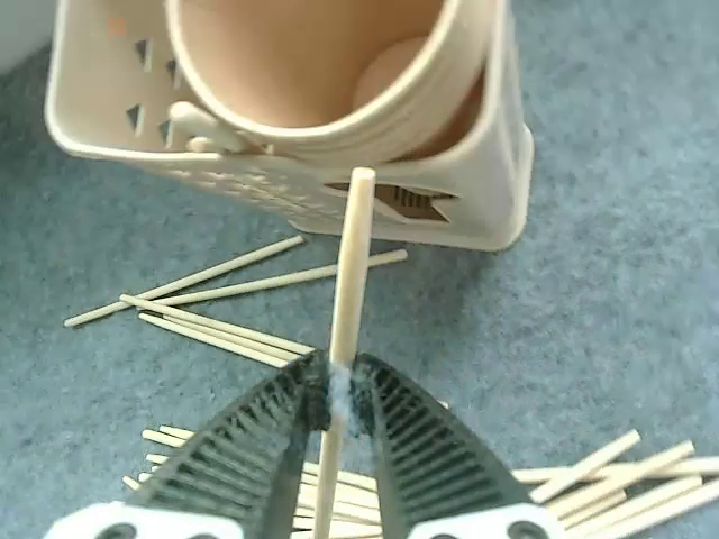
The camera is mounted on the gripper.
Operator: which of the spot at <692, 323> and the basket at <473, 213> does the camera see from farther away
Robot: The spot at <692, 323> is the farther one.
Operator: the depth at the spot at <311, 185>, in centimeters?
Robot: The camera is 18.0 centimeters from the spot at <311, 185>.
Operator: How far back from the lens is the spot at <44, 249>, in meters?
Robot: Estimated at 0.389 meters.
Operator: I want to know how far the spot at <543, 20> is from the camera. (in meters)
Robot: 0.278 meters, roughly.
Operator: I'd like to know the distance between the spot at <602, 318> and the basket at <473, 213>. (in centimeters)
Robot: Around 9.8 centimeters.
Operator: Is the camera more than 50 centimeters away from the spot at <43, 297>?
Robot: no
